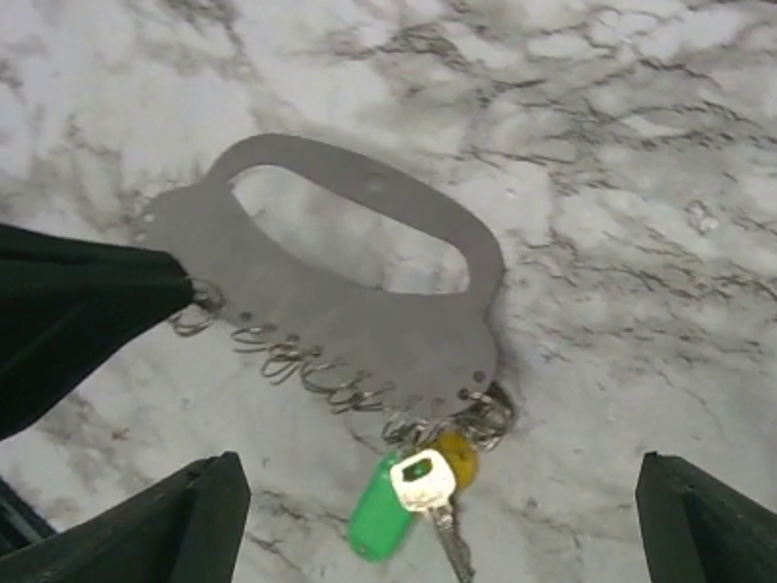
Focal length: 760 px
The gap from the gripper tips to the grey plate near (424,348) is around 13 cm.
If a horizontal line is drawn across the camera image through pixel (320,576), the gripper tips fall above it.
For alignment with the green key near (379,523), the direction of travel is left.
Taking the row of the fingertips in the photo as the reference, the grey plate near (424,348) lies above it.
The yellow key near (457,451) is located 14 cm from the end effector's fingertips.
